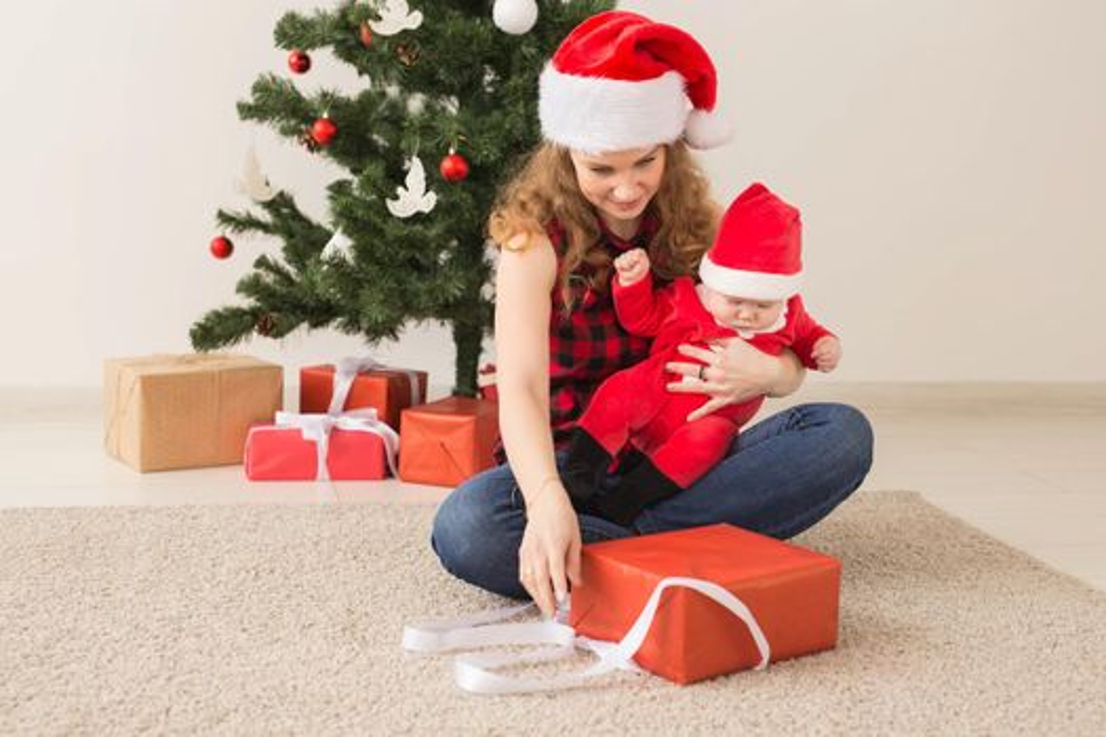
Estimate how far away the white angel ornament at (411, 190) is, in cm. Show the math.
Endpoints: (421, 160), (390, 214)
Actual span: about 9.9 cm
Apparent span = sqrt((421 - 390)^2 + (214 - 160)^2) = 62 px
Focal length: about 1480 px
Depth = focal length * actual span / apparent span = 1480 * 9.9 / 62 = 236.3 cm
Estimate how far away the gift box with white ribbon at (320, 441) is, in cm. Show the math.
Endpoints: (244, 446), (399, 445)
Actual span: about 26.1 cm
Apparent span = sqrt((399 - 244)^2 + (446 - 445)^2) = 155 px
Depth = focal length * actual span / apparent span = 1480 * 26.1 / 155 = 249.2 cm
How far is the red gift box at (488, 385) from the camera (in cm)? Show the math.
Endpoints: (490, 362), (492, 402)
Actual span: about 6.9 cm
Apparent span = sqrt((492 - 490)^2 + (402 - 362)^2) = 40 px
Depth = focal length * actual span / apparent span = 1480 * 6.9 / 40 = 255.3 cm
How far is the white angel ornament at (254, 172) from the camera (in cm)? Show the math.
Endpoints: (247, 149), (271, 199)
Actual span: about 9.4 cm
Apparent span = sqrt((271 - 247)^2 + (199 - 149)^2) = 55 px
Depth = focal length * actual span / apparent span = 1480 * 9.4 / 55 = 252.9 cm
